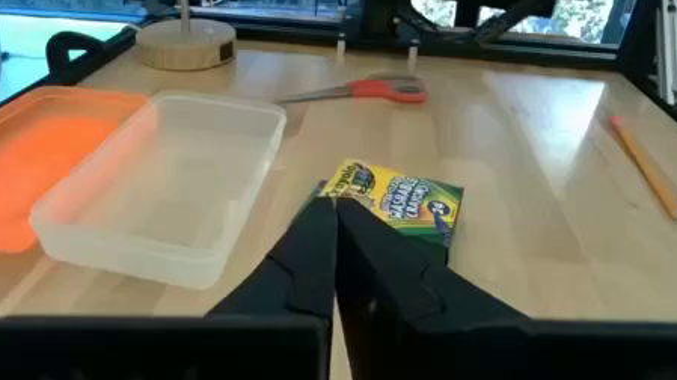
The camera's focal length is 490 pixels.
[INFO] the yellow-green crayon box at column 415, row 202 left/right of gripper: Right
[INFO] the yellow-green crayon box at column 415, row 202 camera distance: 35.5 cm
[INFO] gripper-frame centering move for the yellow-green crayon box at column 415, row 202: Right 8.0 cm, then down 10.9 cm
